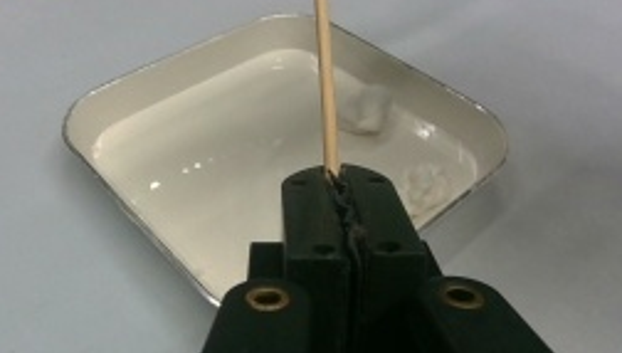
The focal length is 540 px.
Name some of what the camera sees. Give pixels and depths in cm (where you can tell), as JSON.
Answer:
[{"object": "white square tray", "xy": [181, 146], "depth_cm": 24.3}, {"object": "thin wooden skewer", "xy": [322, 35]}]

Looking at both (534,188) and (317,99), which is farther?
(317,99)

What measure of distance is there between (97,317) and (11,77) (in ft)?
0.53

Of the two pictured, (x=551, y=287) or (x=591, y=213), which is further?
(x=591, y=213)

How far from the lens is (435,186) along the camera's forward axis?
9.16 inches

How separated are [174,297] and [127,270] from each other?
0.02 m

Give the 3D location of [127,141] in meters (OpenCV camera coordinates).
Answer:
(-0.085, -0.016, 0.243)

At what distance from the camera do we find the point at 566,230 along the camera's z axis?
22.2 centimetres

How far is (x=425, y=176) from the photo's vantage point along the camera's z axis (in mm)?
236

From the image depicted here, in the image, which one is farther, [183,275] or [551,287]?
[551,287]

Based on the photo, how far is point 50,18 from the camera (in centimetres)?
31.7

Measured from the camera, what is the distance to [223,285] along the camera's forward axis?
192 millimetres

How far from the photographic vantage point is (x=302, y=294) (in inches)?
2.85

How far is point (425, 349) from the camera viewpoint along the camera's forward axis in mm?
70

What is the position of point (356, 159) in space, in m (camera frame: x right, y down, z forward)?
(0.020, -0.008, 0.242)

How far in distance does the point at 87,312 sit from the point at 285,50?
177mm

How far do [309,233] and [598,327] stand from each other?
15.3 centimetres

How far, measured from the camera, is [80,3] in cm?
33.1
